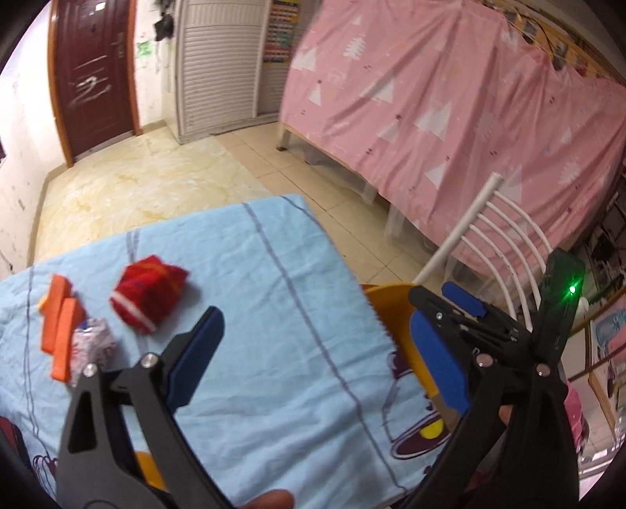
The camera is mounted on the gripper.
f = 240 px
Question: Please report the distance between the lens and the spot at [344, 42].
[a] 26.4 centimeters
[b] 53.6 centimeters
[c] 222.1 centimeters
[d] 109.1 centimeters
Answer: d

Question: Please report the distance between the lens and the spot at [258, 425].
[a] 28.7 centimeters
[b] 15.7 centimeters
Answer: b

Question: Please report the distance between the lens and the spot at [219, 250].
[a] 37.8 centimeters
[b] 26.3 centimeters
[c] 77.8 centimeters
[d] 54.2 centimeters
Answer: b

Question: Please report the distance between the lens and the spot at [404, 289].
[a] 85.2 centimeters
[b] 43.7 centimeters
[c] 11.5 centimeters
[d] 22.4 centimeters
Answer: b

